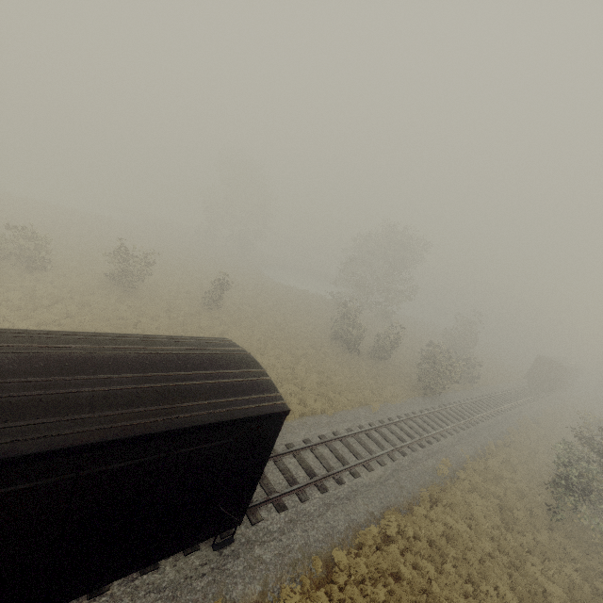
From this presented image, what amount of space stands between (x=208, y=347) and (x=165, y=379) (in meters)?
2.07

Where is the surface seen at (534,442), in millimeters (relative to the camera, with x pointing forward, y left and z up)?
(25375, -19626, -11855)

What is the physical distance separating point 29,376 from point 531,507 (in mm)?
22574

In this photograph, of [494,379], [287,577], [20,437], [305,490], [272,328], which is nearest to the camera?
[20,437]

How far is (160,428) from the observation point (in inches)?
201

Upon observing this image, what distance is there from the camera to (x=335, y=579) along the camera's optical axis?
9078 millimetres

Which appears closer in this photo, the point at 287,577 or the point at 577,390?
the point at 287,577

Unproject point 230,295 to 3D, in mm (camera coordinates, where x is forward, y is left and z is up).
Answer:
(32000, 7550, 650)

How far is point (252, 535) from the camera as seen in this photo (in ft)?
29.3

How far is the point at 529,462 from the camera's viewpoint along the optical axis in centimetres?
2119

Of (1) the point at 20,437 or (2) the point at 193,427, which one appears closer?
(1) the point at 20,437

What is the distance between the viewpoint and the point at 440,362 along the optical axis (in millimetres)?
24969

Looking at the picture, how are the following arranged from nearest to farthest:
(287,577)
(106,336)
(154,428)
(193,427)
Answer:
(154,428) < (193,427) < (106,336) < (287,577)

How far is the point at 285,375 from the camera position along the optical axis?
64.7 feet

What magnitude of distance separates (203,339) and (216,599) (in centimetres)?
632

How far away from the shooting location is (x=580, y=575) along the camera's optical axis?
12844 millimetres

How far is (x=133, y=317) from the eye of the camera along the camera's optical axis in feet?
63.9

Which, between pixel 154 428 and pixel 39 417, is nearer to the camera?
pixel 39 417

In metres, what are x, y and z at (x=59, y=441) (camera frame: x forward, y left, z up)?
(4.23, 3.39, -1.96)

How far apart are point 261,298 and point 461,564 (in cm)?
2810
